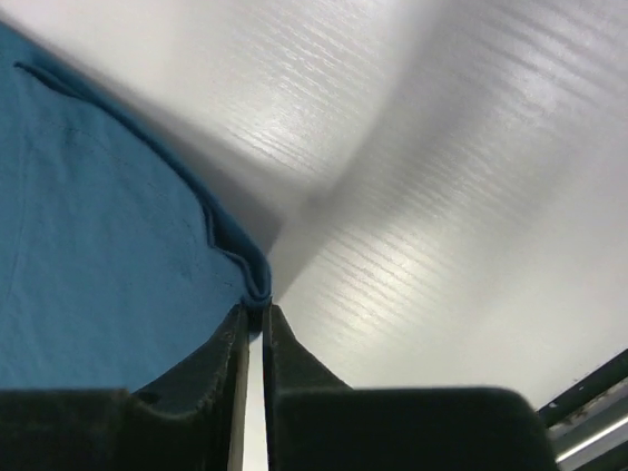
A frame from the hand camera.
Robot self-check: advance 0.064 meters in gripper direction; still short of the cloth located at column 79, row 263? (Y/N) N
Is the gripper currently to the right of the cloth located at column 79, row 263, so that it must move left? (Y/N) Y
